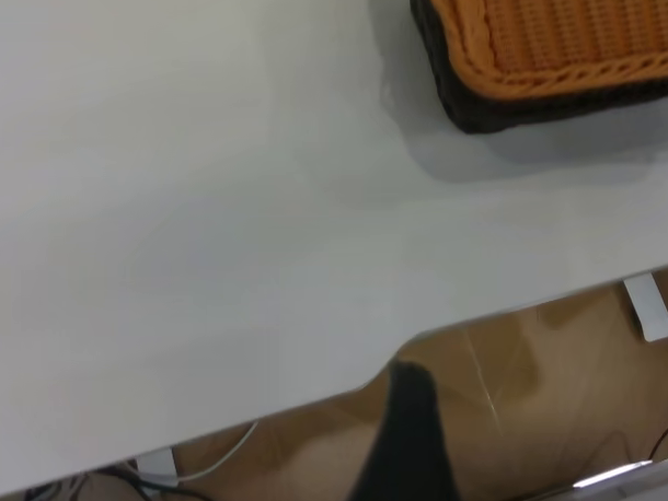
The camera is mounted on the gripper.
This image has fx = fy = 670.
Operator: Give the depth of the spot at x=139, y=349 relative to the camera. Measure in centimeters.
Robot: It's 43.0cm away.
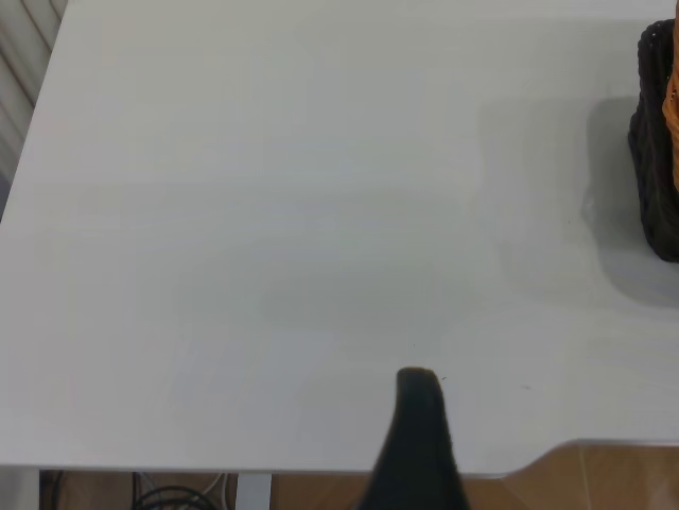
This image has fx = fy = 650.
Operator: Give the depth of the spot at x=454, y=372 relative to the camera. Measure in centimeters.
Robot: It's 46.4cm away.
